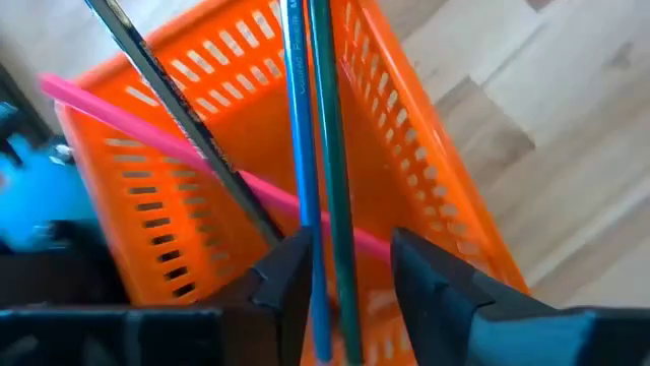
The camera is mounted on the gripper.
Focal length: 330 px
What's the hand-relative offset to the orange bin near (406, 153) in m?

Right by 0.02m / up by 0.02m / forward by 0.03m

